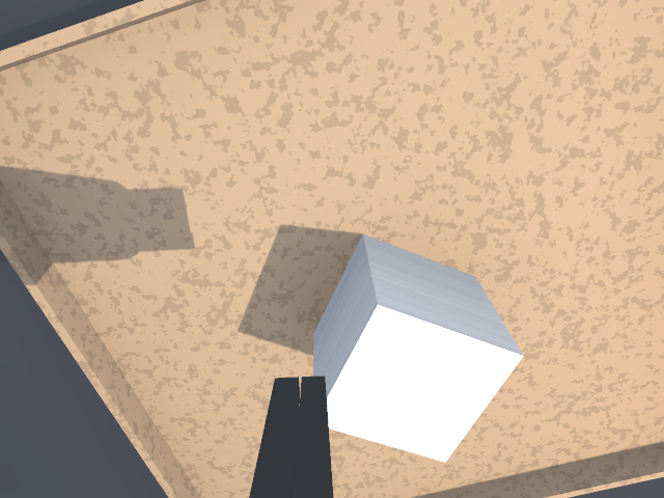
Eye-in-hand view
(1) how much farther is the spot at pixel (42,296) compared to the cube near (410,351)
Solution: 31 mm.
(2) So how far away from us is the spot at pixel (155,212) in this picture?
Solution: 192 mm.
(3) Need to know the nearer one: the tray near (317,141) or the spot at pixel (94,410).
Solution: The tray near (317,141).
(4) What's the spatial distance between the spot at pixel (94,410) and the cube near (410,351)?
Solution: 171 mm.
